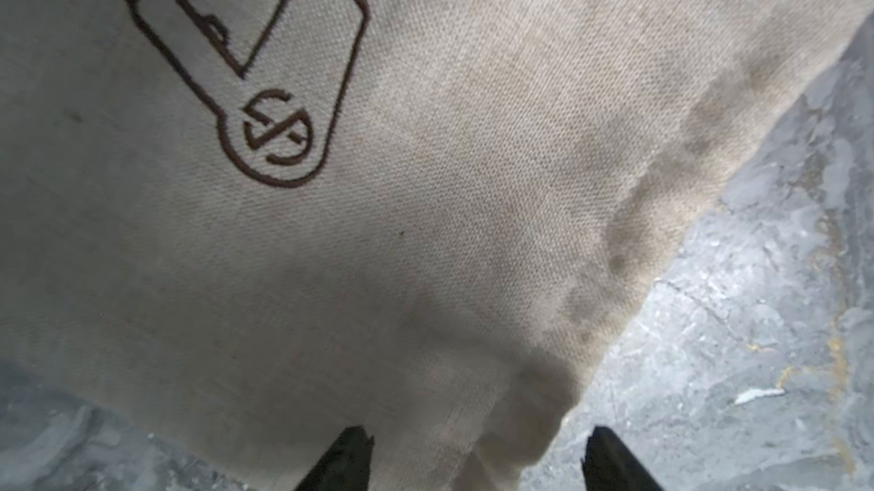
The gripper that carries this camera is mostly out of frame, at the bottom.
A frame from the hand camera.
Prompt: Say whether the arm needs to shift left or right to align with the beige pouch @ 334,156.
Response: Left

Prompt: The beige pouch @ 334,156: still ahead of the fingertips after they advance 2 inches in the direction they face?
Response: No

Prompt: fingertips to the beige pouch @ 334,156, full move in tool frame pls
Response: Left 1.5 inches; up 2.3 inches; forward 1.4 inches

